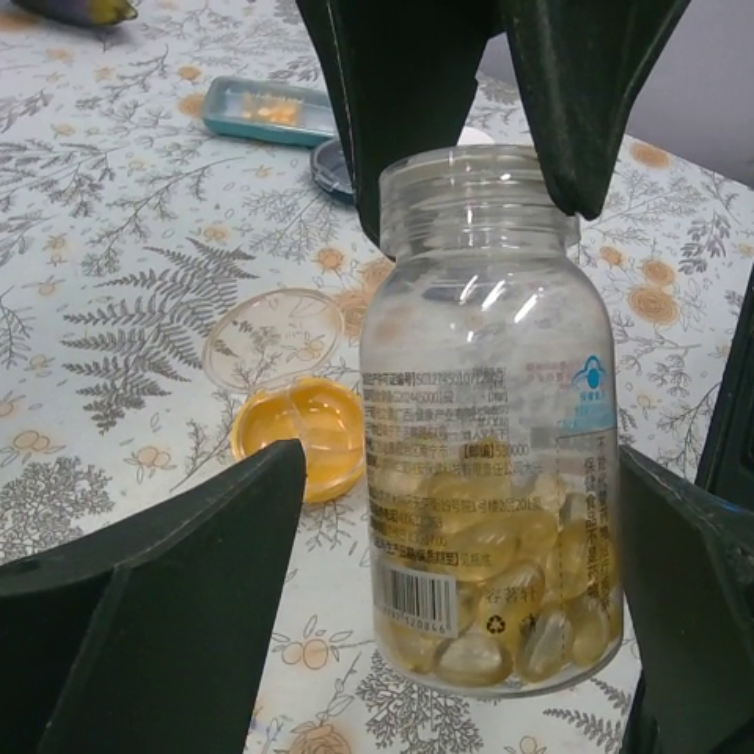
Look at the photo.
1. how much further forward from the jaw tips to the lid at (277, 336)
7.2 in
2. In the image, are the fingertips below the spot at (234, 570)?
No
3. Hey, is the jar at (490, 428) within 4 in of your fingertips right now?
Yes
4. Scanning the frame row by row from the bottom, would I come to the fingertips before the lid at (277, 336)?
Yes
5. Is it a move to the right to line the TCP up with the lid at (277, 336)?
No
